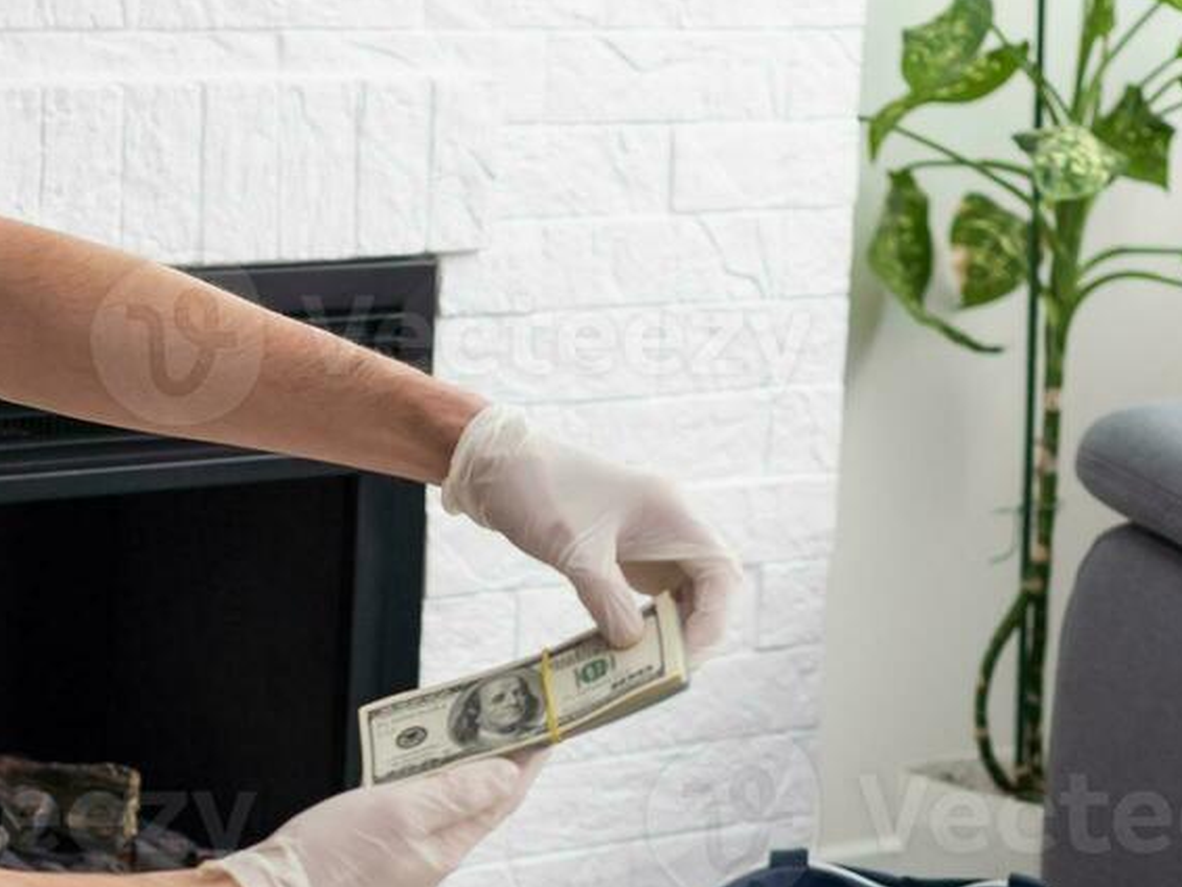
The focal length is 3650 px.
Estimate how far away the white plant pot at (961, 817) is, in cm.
352.3
